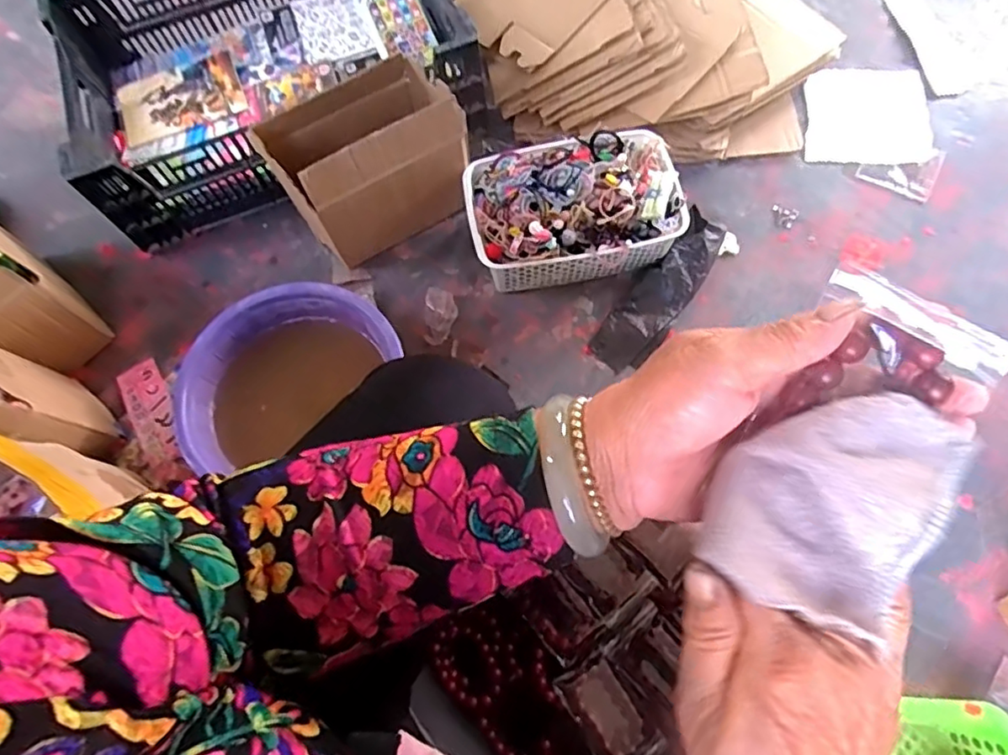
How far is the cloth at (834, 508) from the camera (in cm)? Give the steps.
Edge pixels: (906, 395), (806, 624)
Physical span ≈ 9.5 cm
Span in the image = √((906 − 806)² + (624 − 395)²) = 250 px
Focal length ≈ 600 px
Depth = focal length × physical span ÷ span in the image = 600 × 9.5 ÷ 250 = 22.8 cm
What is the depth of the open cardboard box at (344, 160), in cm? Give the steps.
Edge pixels: (291, 201), (463, 110)
Physical span ≈ 27.7 cm
Span in the image = √((463 − 291)² + (201 − 110)²) = 195 px
Depth = focal length × physical span ÷ span in the image = 600 × 27.7 ÷ 195 = 85.2 cm
